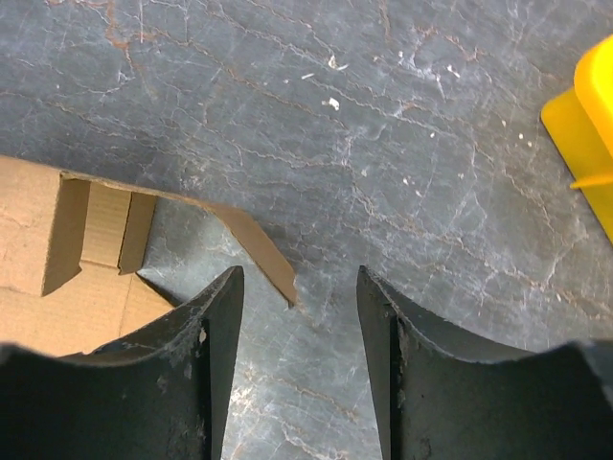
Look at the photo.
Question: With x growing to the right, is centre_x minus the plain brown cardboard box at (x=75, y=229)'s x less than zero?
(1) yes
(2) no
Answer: (2)

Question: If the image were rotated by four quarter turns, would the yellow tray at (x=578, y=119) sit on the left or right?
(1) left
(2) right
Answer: (2)

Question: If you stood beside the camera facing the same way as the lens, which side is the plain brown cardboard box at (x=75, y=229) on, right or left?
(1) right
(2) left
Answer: (2)

